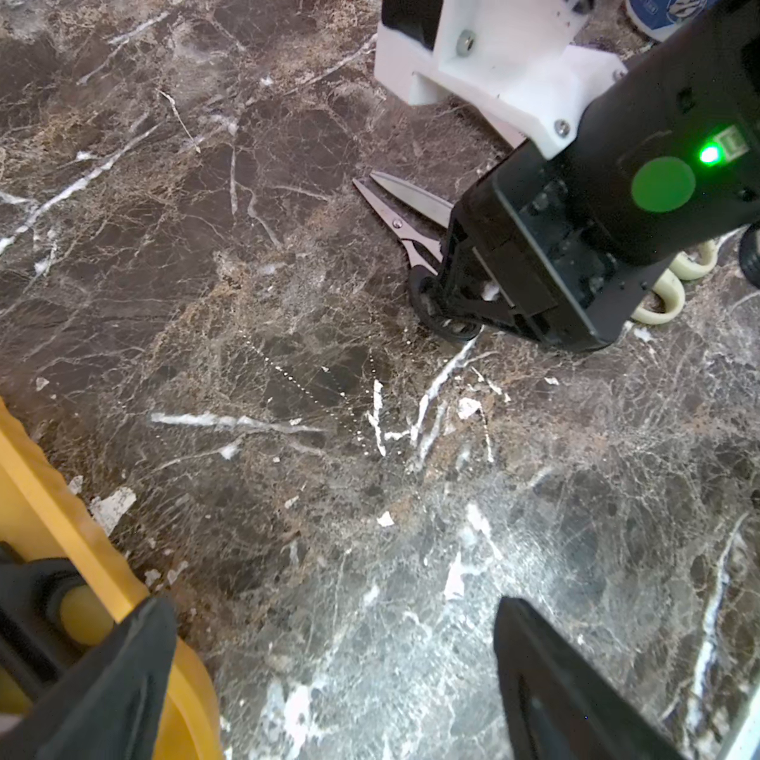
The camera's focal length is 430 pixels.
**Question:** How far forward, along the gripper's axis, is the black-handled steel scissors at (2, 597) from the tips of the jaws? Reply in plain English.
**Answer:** That'd be 2.0 inches.

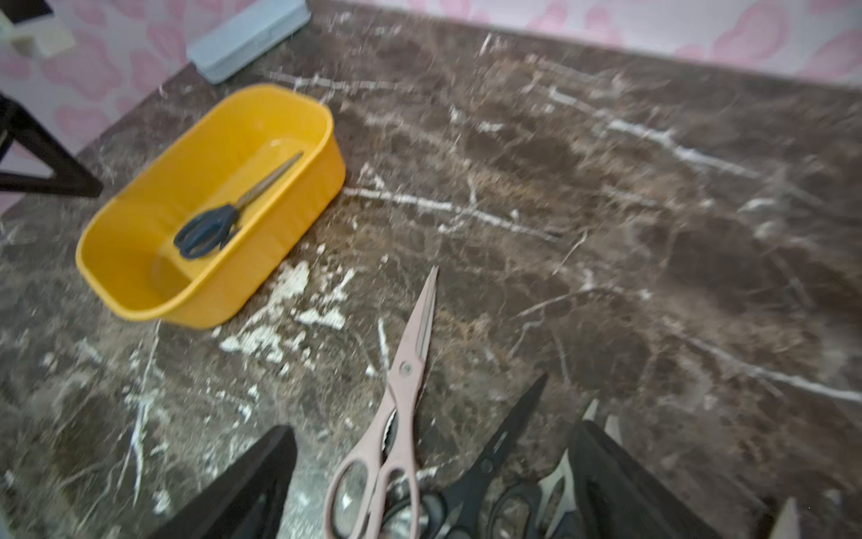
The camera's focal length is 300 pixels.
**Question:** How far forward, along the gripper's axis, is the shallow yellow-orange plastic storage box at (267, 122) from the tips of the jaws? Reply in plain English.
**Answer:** That'd be 13.6 inches.

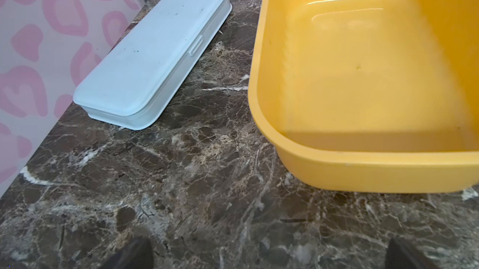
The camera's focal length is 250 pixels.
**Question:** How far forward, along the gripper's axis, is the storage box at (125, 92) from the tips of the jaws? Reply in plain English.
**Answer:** That'd be 5.7 inches.

